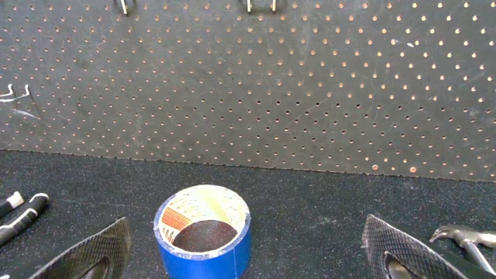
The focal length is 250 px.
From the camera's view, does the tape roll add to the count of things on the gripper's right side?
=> no
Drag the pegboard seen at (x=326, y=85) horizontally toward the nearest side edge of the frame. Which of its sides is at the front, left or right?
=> right
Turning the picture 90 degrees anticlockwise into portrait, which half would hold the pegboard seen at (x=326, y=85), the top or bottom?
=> top
